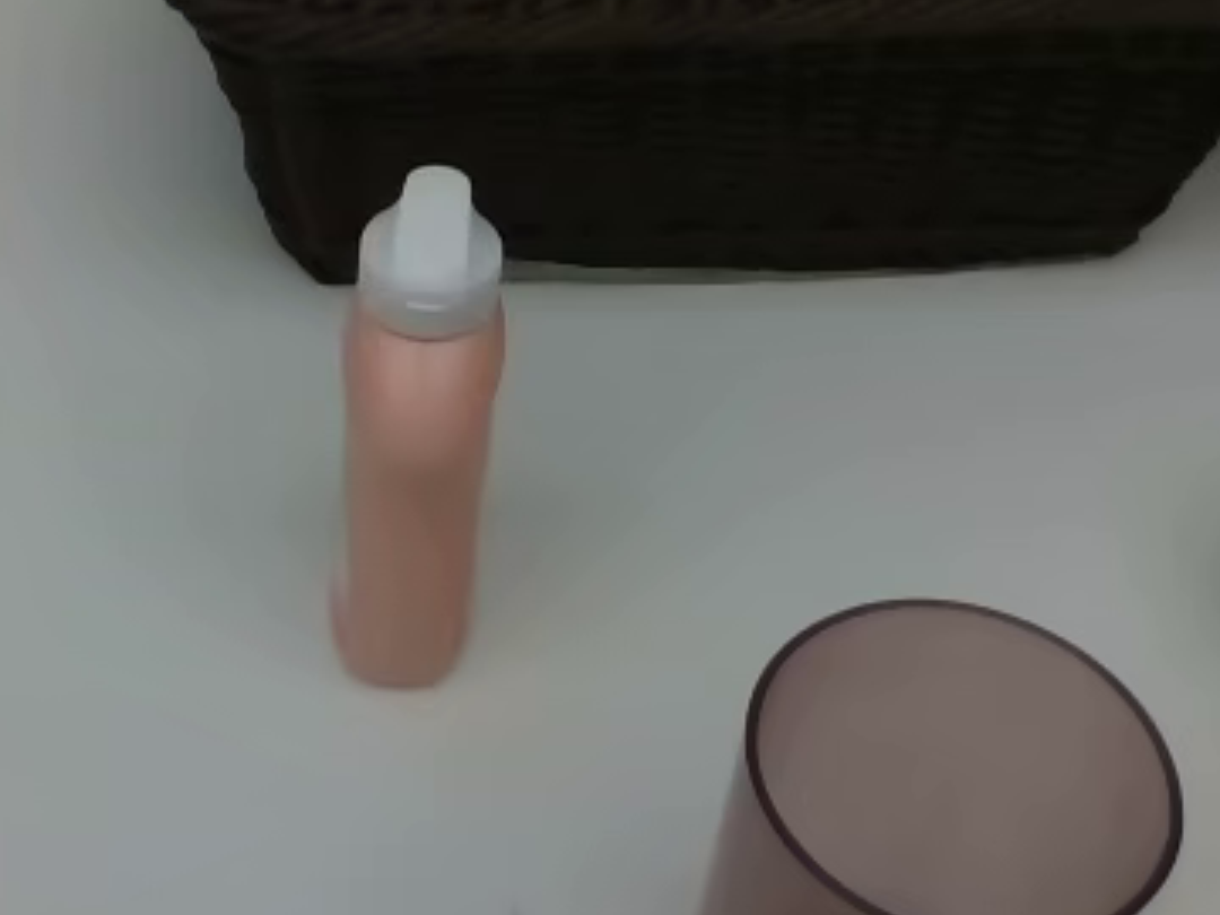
A grasp on the pink white-capped bottle at pixel (418,435) requires a jaw opening of about 3.0 cm.
From where the picture was taken, the pink white-capped bottle at pixel (418,435) is about 41.0 cm away.
In this image, the depth of the mauve cup at pixel (930,882) is roughly 40.1 cm.
